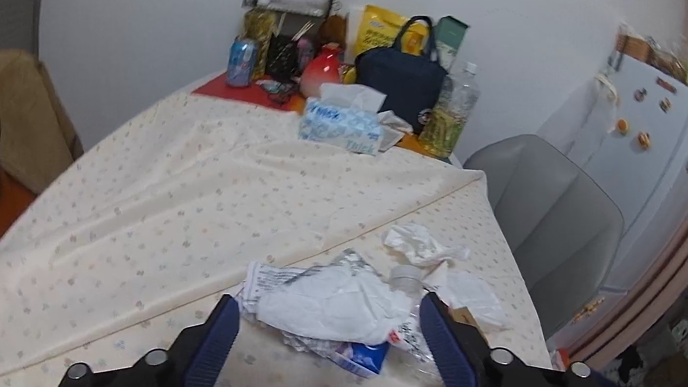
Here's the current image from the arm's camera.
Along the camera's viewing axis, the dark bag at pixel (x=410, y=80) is 0.627 m out.
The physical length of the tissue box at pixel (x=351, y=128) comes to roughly 0.135 m.
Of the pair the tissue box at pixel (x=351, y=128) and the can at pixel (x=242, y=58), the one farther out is the can.
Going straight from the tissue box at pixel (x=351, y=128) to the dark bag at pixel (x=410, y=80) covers 0.275 m.
